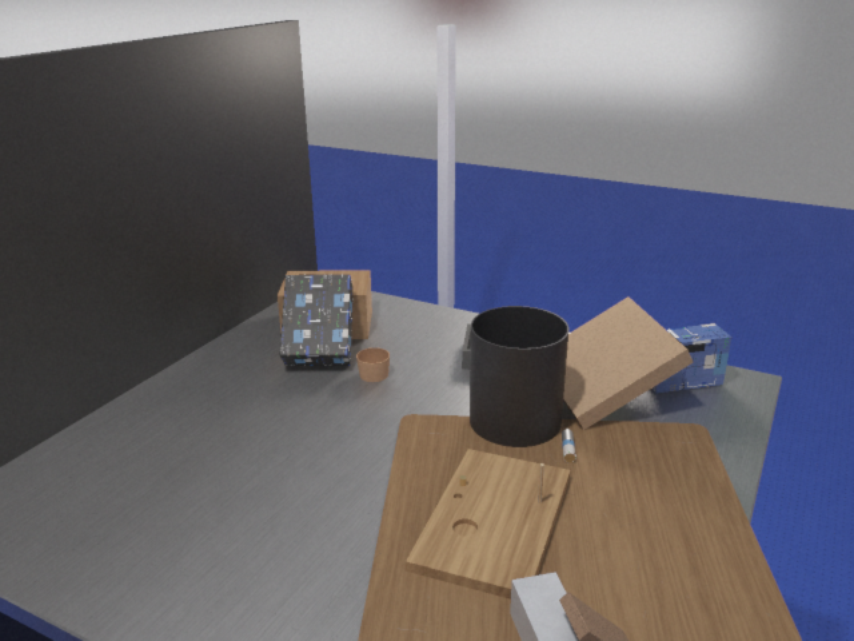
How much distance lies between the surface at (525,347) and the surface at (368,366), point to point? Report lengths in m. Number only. 0.22
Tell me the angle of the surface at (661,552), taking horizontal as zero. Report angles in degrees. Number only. 0
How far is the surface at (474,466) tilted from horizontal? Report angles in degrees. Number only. 0
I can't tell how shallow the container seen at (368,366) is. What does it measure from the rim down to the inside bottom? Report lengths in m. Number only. 0.03
